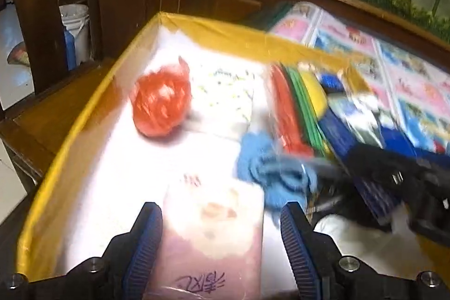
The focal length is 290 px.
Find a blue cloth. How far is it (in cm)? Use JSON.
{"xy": [286, 180], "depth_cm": 16.1}
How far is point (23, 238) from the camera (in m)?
0.09
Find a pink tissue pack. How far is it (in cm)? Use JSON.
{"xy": [208, 262], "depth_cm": 12.2}
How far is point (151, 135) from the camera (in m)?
0.19
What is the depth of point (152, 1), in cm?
133.7
